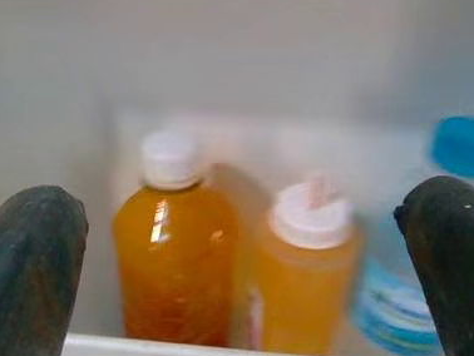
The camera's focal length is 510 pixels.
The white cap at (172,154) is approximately 3 centimetres in width.
